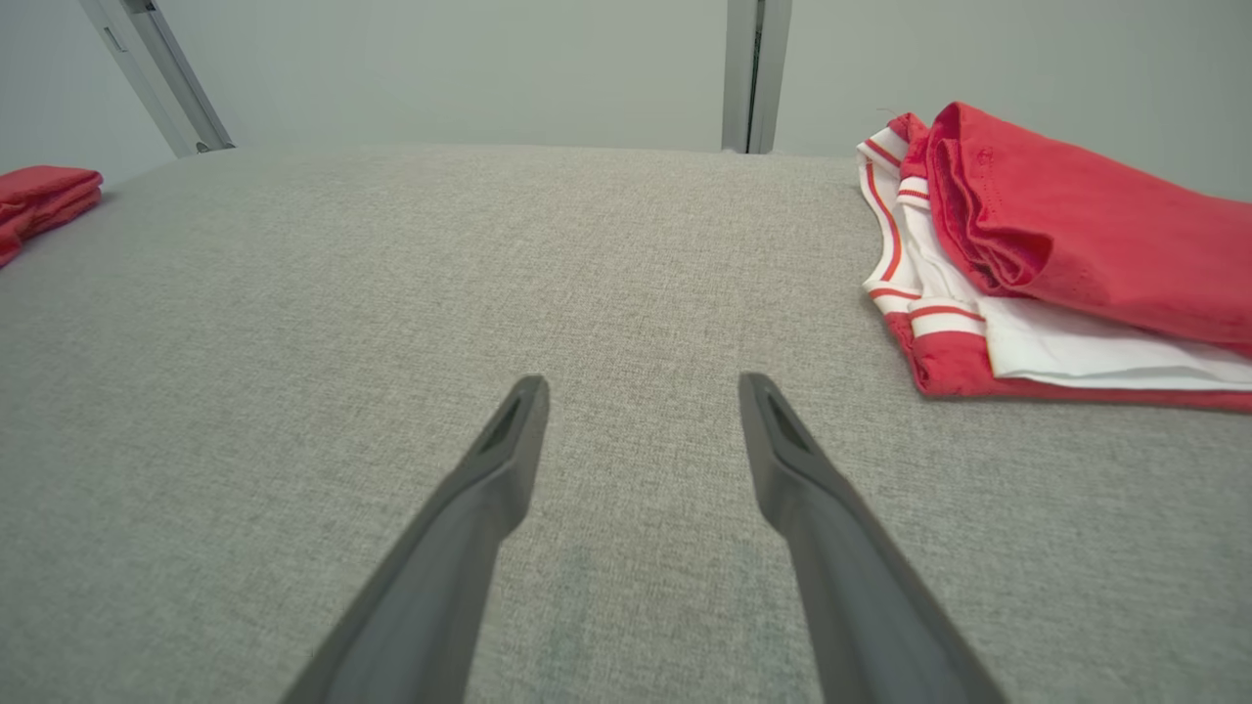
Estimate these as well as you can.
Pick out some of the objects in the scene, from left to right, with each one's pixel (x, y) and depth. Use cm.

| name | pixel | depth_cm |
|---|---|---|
| folded red garment | [942, 364] | 16.7 |
| folded red garment | [1020, 211] | 20.9 |

